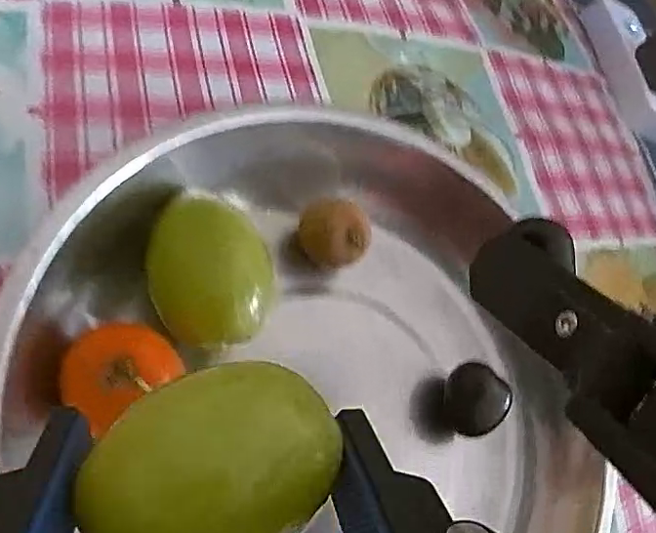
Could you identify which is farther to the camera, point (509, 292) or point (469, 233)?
point (469, 233)

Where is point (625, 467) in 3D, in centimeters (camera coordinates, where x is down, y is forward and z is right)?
(2.7, 7.2, 4.2)

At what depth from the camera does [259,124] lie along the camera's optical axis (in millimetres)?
203

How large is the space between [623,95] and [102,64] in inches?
14.20

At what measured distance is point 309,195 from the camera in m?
0.231

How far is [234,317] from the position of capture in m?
0.178

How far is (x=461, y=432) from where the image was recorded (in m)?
0.220

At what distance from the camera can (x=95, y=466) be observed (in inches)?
3.65

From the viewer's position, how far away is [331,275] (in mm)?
230

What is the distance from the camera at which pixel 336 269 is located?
0.232 meters

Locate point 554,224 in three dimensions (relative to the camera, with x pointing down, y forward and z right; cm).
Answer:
(-1.1, 15.1, 6.1)

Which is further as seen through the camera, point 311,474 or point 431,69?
point 431,69

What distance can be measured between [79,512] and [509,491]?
7.51 inches

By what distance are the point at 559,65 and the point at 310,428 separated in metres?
0.360

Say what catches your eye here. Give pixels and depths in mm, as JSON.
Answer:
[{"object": "small dark fruit", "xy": [479, 399], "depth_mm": 216}, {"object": "green fruit", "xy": [206, 480], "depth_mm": 90}]

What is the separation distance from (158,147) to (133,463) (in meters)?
0.117

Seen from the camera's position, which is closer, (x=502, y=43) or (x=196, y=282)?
(x=196, y=282)

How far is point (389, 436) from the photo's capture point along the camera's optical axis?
8.56 inches
